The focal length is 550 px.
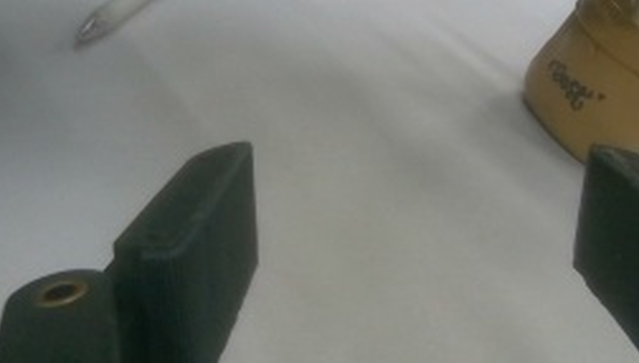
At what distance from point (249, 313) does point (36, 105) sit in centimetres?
12.6

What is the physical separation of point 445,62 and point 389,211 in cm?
13.6

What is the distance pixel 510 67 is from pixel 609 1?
95mm

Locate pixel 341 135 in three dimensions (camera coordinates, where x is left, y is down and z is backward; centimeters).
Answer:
(-1.0, -2.1, -25.5)

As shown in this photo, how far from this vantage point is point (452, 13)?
14.72 inches

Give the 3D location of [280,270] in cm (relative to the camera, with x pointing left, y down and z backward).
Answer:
(1.3, 3.1, -19.7)

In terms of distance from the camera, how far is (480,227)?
9.15 inches

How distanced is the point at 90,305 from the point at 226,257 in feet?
0.077

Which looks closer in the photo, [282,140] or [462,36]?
[282,140]

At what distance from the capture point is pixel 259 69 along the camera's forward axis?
277mm

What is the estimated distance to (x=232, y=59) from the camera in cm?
27.8

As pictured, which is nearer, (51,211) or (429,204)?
(51,211)

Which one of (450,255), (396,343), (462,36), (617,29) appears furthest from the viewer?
(462,36)

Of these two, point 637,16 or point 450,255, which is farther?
point 637,16

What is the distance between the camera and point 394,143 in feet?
0.851

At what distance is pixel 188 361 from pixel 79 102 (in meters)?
0.191

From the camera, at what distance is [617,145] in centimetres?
26.2

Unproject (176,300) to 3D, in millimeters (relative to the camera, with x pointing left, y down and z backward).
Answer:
(17, 14, -69)

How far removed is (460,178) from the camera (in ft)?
0.826

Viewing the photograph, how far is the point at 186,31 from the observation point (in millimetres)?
287

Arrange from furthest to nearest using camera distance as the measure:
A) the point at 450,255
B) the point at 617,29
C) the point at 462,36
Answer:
the point at 462,36
the point at 617,29
the point at 450,255

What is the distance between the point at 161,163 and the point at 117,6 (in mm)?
106

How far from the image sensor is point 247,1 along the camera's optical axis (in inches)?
12.73
